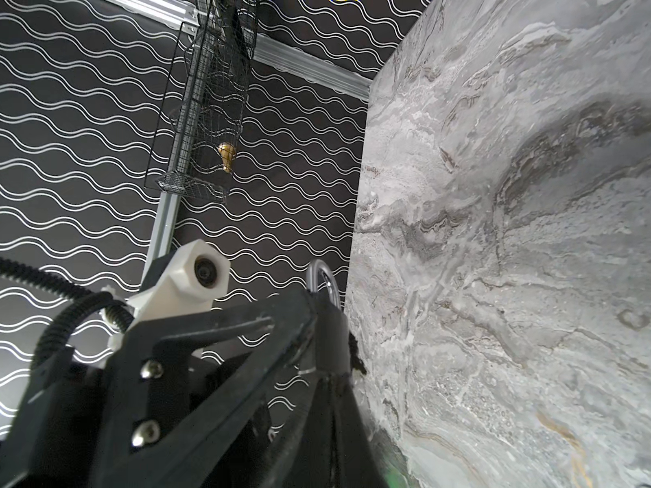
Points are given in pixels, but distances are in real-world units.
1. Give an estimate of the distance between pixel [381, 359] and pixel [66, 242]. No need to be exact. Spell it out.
fifty-nine centimetres
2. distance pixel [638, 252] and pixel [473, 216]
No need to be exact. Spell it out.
fourteen centimetres
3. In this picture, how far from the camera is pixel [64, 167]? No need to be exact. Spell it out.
fifty-one centimetres
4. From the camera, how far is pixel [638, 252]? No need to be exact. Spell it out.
seventeen centimetres
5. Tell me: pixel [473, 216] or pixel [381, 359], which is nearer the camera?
pixel [473, 216]
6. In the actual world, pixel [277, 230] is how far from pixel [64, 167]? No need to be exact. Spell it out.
forty centimetres
